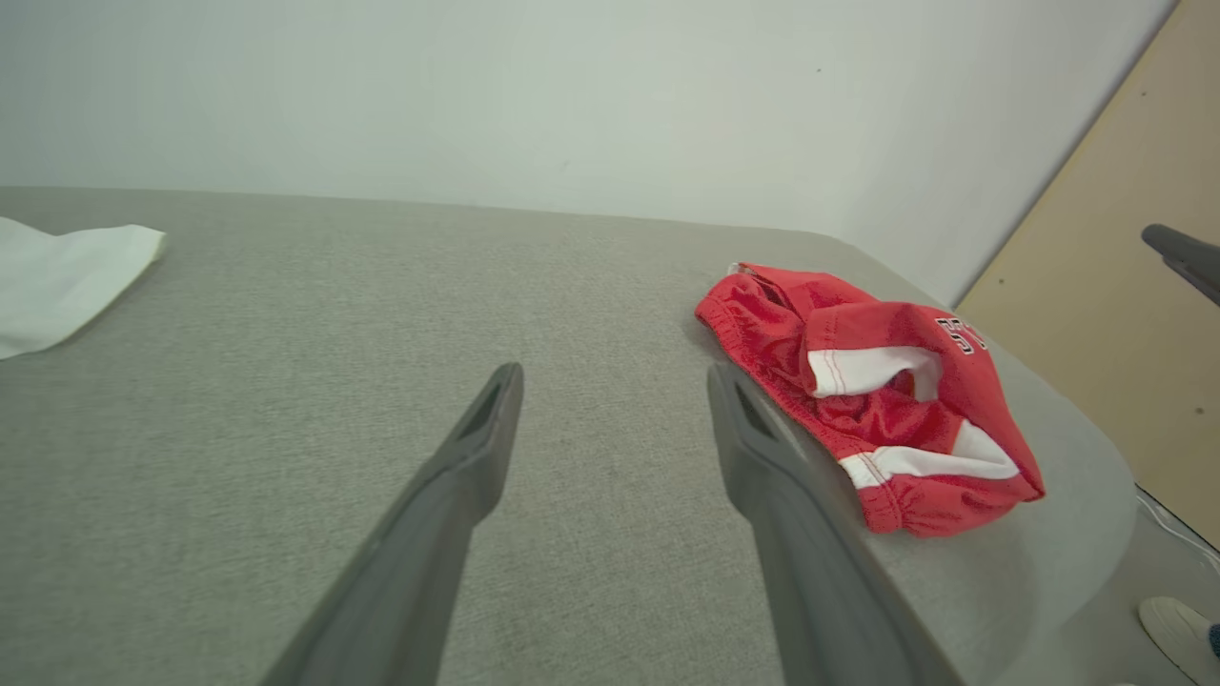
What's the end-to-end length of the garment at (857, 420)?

18.9 cm

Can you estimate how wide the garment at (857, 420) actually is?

10.7 cm

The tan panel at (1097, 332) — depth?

104.3 cm

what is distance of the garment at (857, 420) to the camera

27.8 cm

